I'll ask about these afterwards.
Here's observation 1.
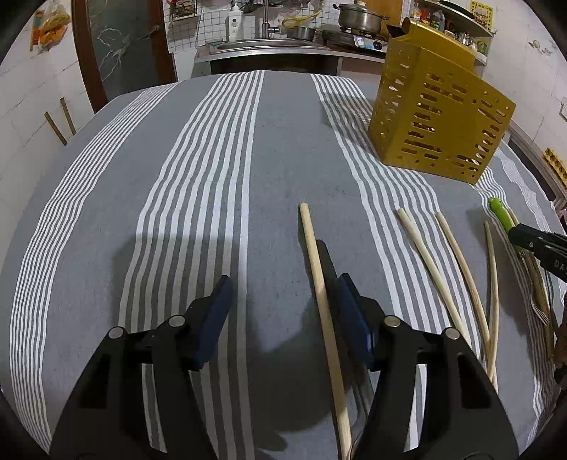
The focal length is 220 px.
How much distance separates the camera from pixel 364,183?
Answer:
Looks like 0.182 m.
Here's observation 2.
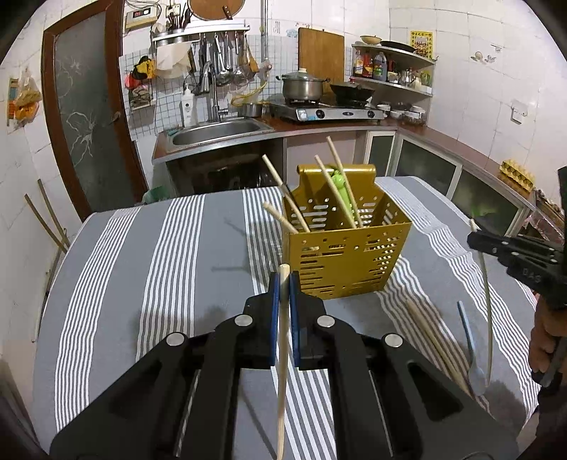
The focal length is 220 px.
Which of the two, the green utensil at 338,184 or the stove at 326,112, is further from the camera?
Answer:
That would be the stove.
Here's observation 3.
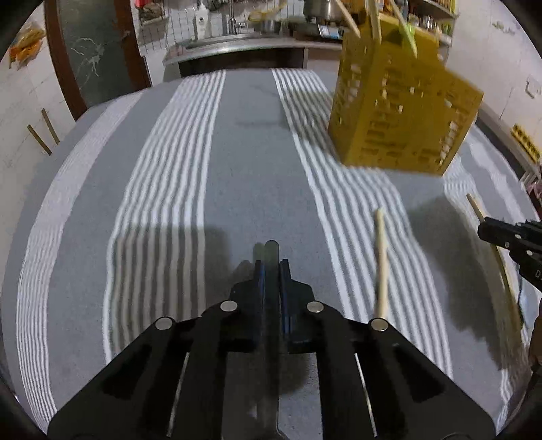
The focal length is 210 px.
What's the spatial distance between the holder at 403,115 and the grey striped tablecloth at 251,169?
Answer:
0.154 m
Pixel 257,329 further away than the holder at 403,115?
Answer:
nope
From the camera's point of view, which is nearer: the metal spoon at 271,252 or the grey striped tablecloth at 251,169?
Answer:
Closer: the metal spoon
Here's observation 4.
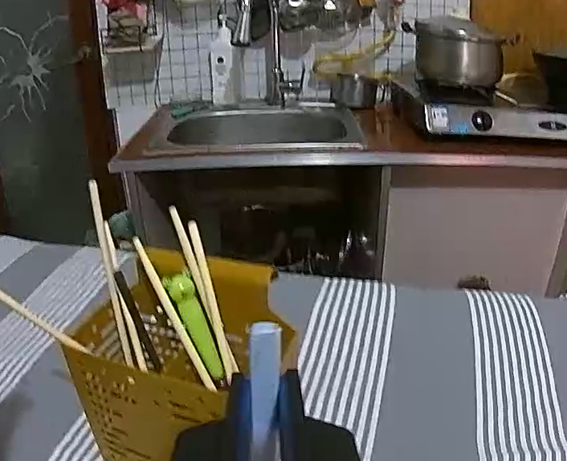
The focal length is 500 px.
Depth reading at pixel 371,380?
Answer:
Estimated at 0.453 m.
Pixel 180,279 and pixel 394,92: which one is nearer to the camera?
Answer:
Going with pixel 180,279.
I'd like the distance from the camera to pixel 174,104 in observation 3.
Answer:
Approximately 0.277 m.
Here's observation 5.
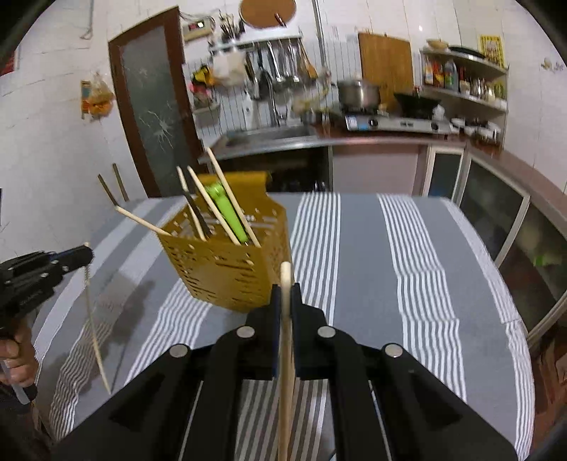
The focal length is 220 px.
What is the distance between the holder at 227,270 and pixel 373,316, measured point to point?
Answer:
That's roughly 0.193 m.
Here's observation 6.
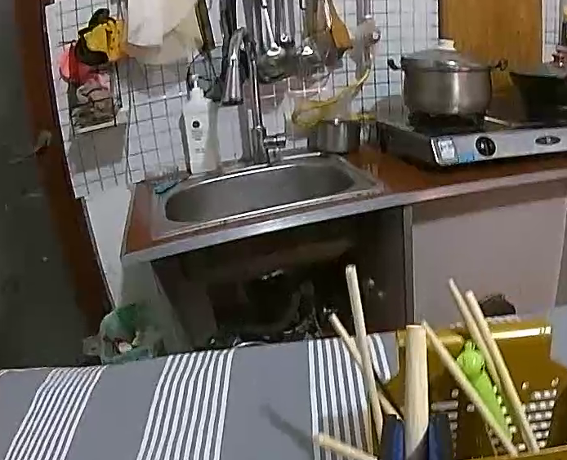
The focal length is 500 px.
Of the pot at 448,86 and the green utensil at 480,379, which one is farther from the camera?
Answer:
The pot lies farther out.
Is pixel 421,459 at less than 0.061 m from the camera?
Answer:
nope
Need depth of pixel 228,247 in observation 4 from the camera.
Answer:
Around 1.607 m.
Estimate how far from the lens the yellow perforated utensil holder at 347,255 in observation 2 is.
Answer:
About 0.244 m.
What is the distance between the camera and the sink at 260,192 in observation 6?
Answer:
Its depth is about 1.239 m.
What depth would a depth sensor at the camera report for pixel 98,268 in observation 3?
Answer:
I'd estimate 0.130 m.
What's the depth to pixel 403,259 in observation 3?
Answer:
Roughly 0.143 m.
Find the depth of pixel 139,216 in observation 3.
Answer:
Somewhere near 0.161 m.
